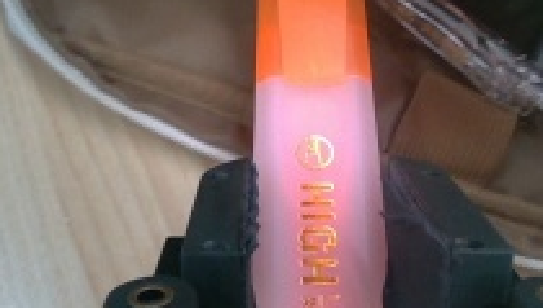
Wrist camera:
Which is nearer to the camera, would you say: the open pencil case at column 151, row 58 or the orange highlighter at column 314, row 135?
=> The orange highlighter.
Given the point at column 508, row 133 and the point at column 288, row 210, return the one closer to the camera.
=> The point at column 288, row 210.
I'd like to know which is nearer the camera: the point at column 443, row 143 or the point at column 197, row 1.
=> The point at column 443, row 143.
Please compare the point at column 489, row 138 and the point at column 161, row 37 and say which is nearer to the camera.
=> The point at column 489, row 138.
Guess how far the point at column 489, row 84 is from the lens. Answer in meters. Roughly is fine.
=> About 0.14 metres.
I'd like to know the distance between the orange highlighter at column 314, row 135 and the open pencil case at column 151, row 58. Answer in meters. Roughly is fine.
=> About 0.08 metres.
